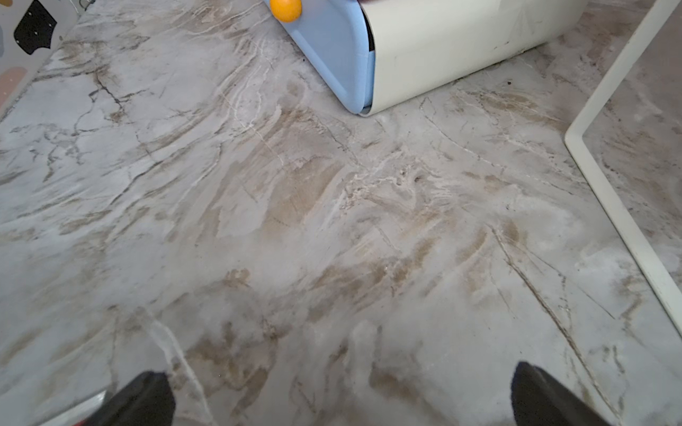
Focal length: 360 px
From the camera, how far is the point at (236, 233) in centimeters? 20.1 cm
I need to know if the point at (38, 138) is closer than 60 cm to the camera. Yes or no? Yes
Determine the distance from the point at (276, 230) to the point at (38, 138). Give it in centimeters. 18.5 cm
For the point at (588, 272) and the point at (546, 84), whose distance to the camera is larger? The point at (546, 84)
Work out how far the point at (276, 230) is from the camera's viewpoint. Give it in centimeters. 20.2 cm
